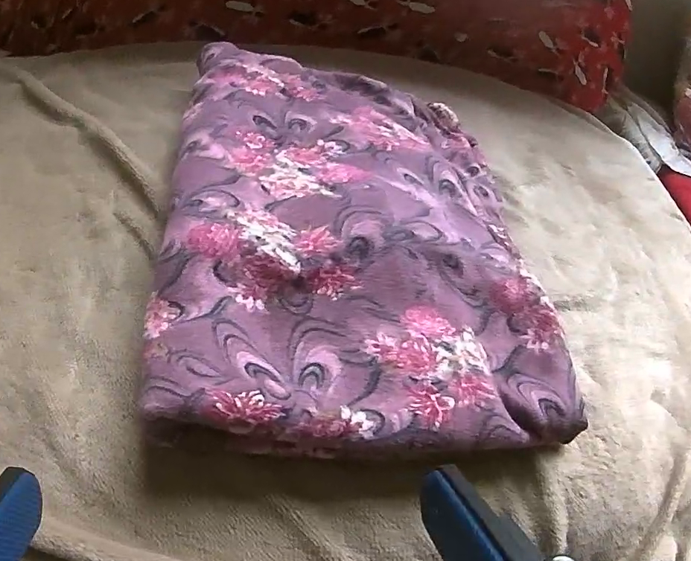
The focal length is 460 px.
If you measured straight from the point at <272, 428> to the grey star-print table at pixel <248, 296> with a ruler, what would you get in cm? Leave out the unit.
not in view
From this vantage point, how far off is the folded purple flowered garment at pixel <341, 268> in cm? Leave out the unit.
22.5
